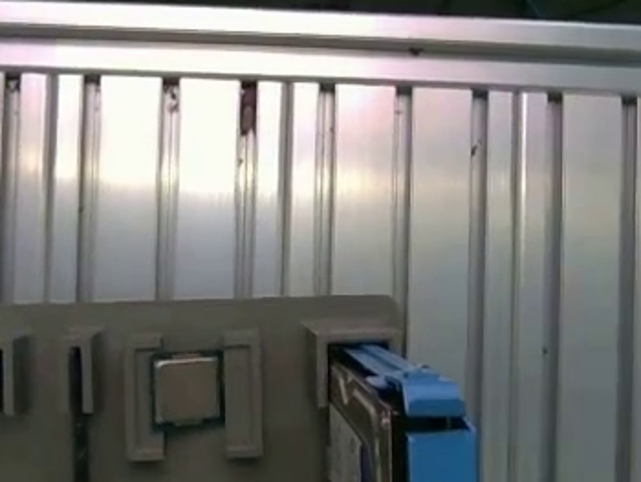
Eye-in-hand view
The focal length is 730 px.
Any idea how far the disk at (409, 411) is from the gray tray at (44, 438)? (in centimetres) Roughly is fine. Answer in a sentence.
distance from the disk at (409, 411) to the gray tray at (44, 438) is roughly 21 centimetres
distance camera the gray tray at (44, 438)
(in centimetres) Roughly is fine. Answer in a sentence.
The range from the camera to the gray tray at (44, 438) is 34 centimetres.
How far is pixel (17, 420) away from pixel (466, 310)? (in centimetres) Roughly is fine. Answer in a sentence.
The actual distance between pixel (17, 420) and pixel (466, 310) is close to 23 centimetres.
Which one is more distant from the lens: the disk at (409, 411) or pixel (176, 372)? Answer in a sentence.
Between the disk at (409, 411) and pixel (176, 372), the one lying at greater depth is pixel (176, 372).
What's the depth to pixel (17, 420)? (in centimetres) Roughly is fine. Tell me briefly.
The photo places pixel (17, 420) at a depth of 34 centimetres.
Measure how far pixel (499, 343) and pixel (416, 306) are from each other. (in centimetres) Roughly is fine. Tell me briefly.
The 3D distance between pixel (499, 343) and pixel (416, 306) comes to 5 centimetres.
